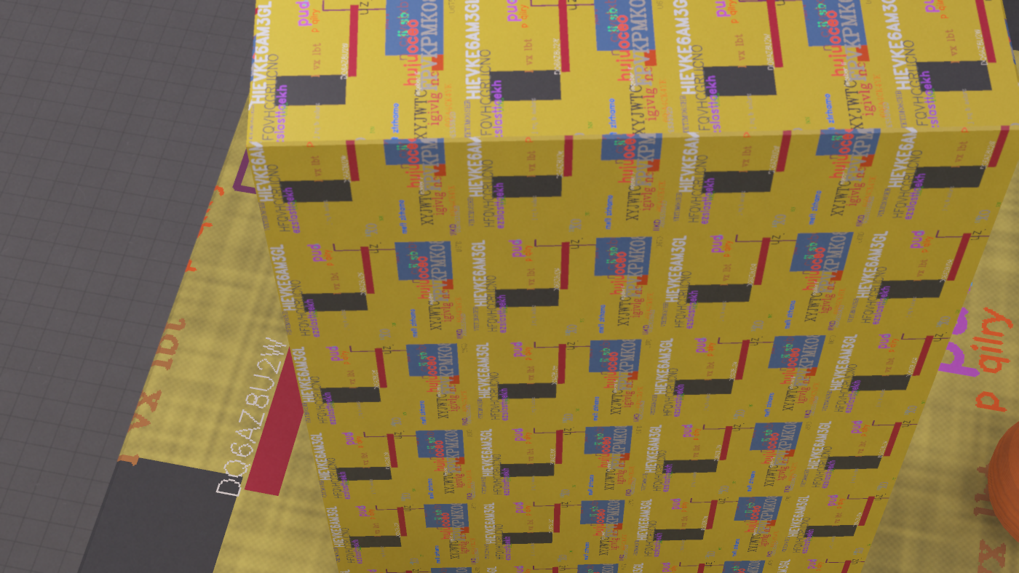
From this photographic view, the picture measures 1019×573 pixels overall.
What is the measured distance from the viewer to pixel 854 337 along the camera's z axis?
53.4 centimetres

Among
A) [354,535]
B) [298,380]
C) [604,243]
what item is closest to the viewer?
[604,243]

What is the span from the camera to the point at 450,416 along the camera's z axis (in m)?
0.570

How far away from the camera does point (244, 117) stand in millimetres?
804

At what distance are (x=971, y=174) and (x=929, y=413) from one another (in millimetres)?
273

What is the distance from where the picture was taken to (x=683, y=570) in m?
0.675

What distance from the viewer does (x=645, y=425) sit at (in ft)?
1.895

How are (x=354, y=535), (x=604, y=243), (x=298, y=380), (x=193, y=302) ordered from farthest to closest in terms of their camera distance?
(x=193, y=302)
(x=354, y=535)
(x=298, y=380)
(x=604, y=243)

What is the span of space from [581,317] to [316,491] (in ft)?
0.722

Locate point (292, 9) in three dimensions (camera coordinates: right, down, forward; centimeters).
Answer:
(-5.6, -7.1, 47.2)

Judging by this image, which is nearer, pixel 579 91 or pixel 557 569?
pixel 579 91

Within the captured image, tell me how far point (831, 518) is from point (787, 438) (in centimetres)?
6.6

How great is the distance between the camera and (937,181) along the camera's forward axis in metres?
0.468

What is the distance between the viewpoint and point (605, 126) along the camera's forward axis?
0.451 m

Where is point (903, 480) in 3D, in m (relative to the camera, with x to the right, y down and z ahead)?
(0.152, 0.075, 0.708)

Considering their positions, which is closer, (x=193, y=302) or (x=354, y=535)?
(x=354, y=535)

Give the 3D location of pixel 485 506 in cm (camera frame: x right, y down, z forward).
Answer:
(-0.8, 7.5, 62.5)

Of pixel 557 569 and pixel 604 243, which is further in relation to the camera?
pixel 557 569

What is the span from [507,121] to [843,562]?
28.9 centimetres

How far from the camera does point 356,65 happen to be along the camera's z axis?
0.462m

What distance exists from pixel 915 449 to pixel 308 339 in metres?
0.289

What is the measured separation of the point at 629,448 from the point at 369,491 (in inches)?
3.55

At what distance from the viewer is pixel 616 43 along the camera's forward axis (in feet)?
1.526
